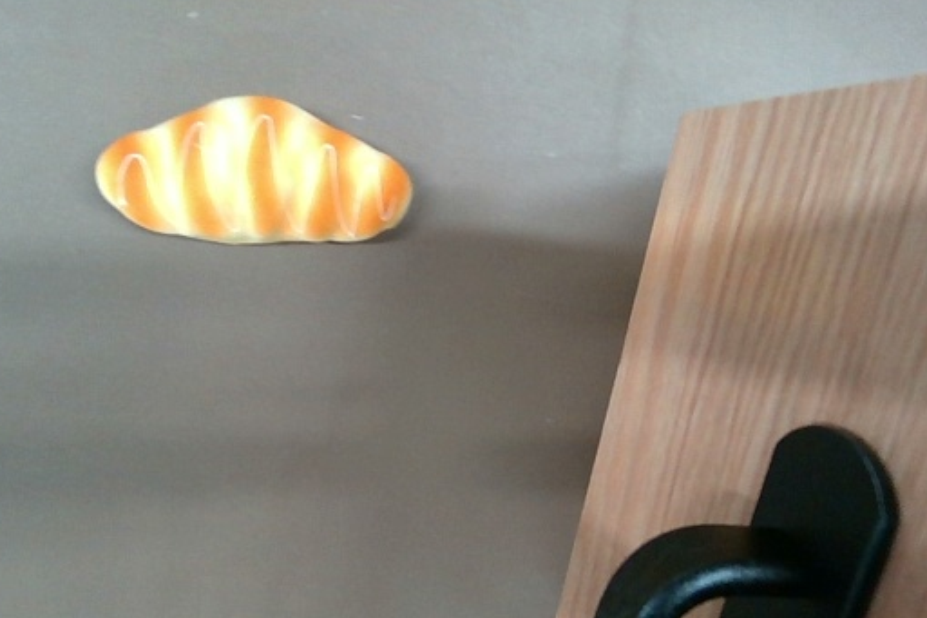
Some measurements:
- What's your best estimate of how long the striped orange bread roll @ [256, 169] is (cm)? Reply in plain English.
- That's around 13.4 centimeters.
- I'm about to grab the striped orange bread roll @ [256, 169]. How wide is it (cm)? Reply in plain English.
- My estimate is 6.2 centimeters.
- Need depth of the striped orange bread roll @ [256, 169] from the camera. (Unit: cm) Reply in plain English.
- Roughly 29.7 centimeters from the viewpoint.
